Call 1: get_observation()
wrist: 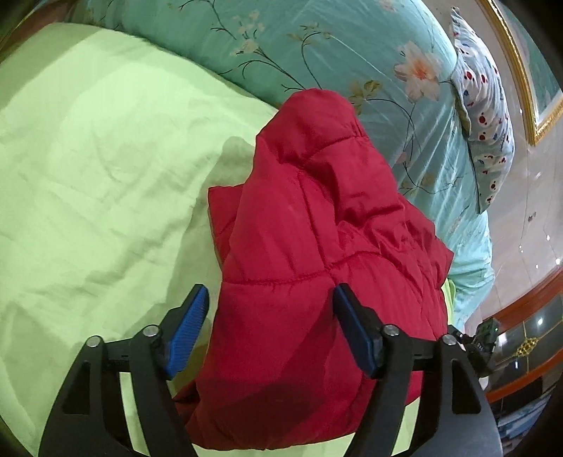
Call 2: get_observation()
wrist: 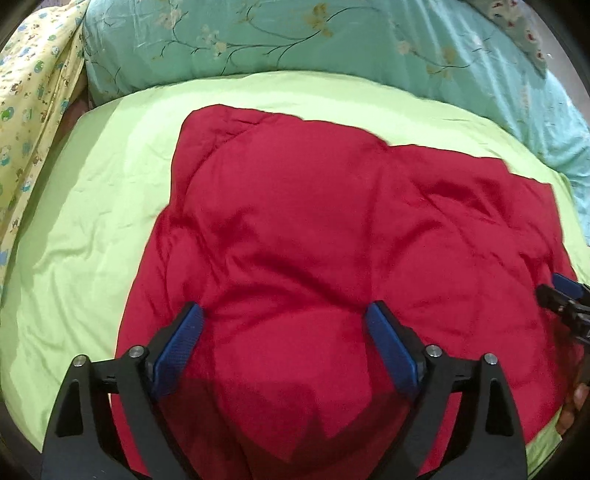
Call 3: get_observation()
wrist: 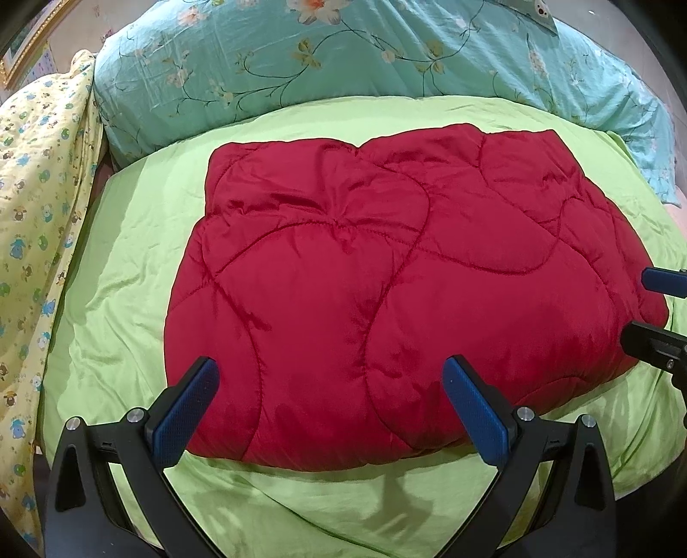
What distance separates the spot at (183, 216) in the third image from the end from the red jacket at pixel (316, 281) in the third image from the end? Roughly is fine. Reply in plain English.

About 0.11 m.

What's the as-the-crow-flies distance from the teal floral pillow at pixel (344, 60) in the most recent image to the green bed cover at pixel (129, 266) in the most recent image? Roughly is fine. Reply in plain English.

Just about 0.51 m.

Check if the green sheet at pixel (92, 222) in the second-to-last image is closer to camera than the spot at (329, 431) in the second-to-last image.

No

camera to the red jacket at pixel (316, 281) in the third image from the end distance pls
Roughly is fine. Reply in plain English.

About 0.11 m from the camera.

